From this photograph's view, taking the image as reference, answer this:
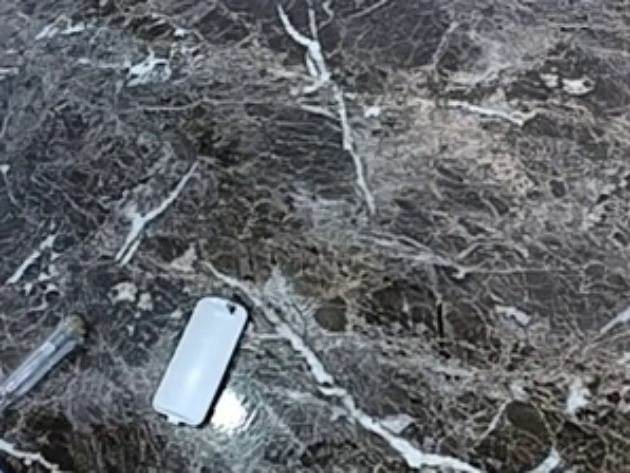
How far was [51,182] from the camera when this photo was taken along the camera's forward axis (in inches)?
16.47

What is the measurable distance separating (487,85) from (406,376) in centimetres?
16.2

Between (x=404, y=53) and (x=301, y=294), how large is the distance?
0.502 feet

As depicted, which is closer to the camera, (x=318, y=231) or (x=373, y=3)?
(x=318, y=231)

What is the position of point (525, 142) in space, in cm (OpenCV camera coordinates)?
(10.5, -4.6, 34.8)

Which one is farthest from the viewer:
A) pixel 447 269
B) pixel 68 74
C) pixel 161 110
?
pixel 68 74

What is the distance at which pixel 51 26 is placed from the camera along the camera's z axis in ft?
1.650

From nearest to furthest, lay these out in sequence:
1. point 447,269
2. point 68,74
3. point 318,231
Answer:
point 447,269
point 318,231
point 68,74

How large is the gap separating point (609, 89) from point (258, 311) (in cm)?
21.0

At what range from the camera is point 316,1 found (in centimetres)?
43.8

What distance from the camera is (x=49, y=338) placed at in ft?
1.150

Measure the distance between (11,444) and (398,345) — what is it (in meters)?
0.198

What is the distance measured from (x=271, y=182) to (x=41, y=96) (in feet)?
0.649

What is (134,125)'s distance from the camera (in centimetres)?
42.4

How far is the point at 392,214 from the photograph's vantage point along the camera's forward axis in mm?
347

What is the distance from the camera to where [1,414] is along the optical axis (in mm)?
344

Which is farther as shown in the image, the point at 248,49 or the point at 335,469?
the point at 248,49

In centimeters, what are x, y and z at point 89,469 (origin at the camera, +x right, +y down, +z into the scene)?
(-10.4, 11.1, 31.8)

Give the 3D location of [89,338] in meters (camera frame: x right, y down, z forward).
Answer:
(-0.114, 0.053, 0.355)

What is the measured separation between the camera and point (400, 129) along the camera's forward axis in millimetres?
370

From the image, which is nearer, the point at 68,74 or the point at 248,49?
the point at 248,49

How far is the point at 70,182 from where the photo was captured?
414 millimetres

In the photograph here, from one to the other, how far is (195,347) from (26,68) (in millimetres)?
276
